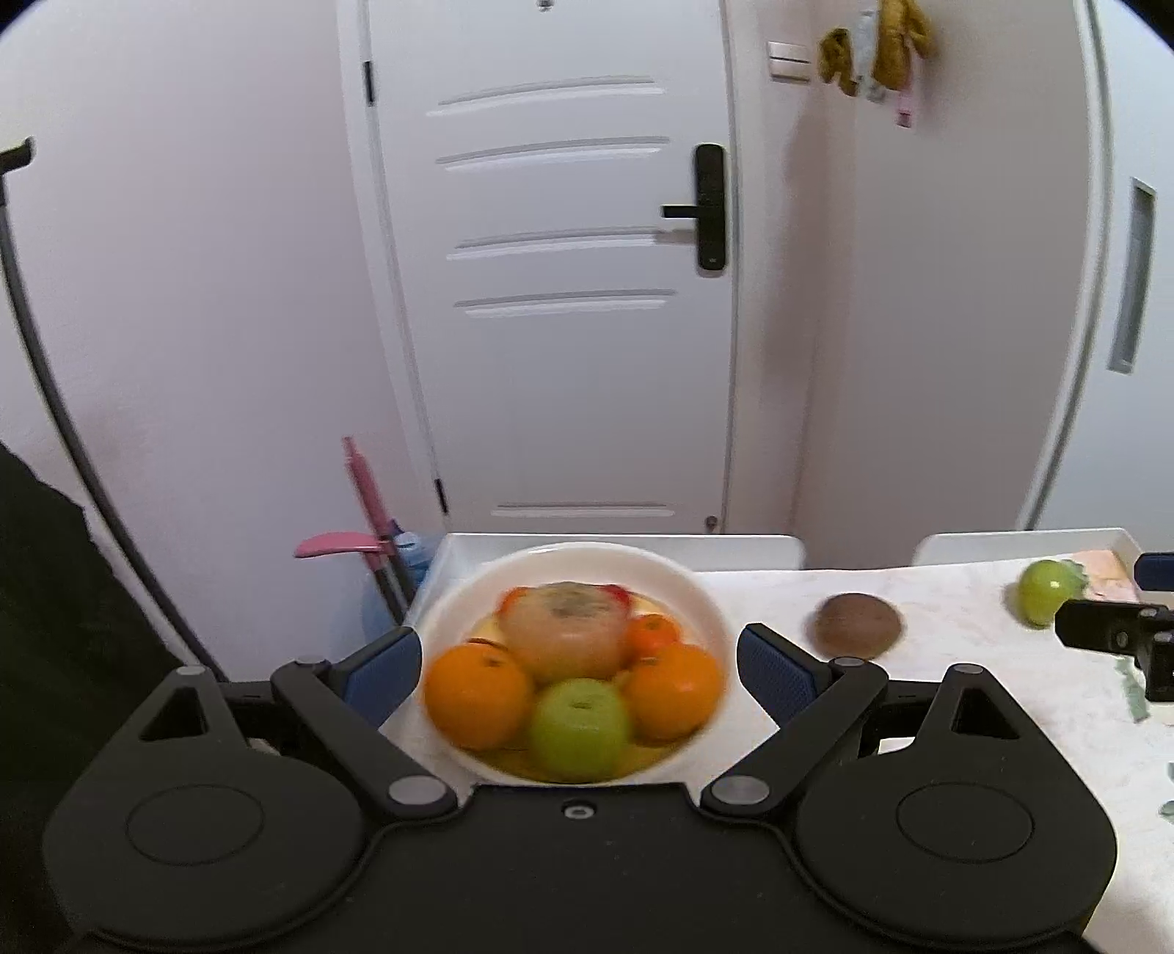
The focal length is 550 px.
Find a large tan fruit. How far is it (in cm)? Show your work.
Position in the image: (566, 635)
Endpoints: (505, 636), (625, 628)
Size in the image = √((625 − 505)² + (636 − 628)²) = 120 px
Physical size ≈ 6.7 cm
Depth = focal length × physical size / size in the image = 550 × 6.7 / 120 = 30.7 cm
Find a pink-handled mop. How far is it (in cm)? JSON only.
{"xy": [373, 512], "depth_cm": 52.5}
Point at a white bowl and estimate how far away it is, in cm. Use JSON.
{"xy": [701, 599], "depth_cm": 35.3}
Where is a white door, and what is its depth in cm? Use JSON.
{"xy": [558, 294], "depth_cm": 112.3}
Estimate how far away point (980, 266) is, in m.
0.451
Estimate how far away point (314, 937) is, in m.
0.035
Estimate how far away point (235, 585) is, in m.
0.714
